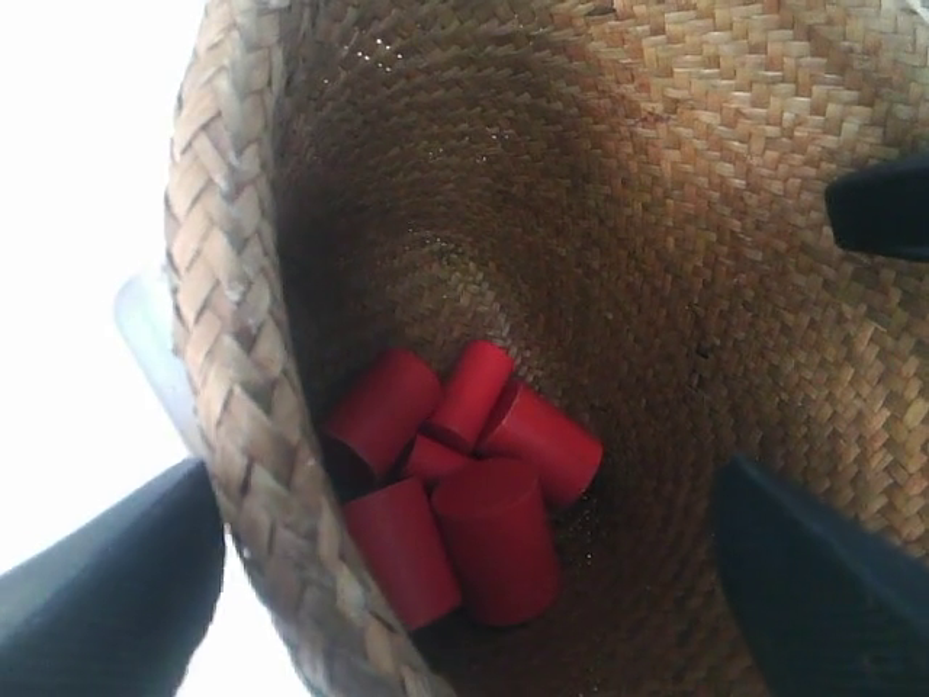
[request] In the wrist cam, what up/down offset separates the end effector's pointing axis from the red cylinders at 494,537 (centimeters)?
[reply] Down: 8.6 centimeters
[request] How far must the end effector move forward until its tips are level with the red cylinders at 494,537 (centimeters)?
[reply] 10.3 centimeters
[request] Estimate how far the red cylinders at 494,537 sits to the left or right of the gripper tips. Answer in centimeters.
[reply] Right: 0.9 centimeters
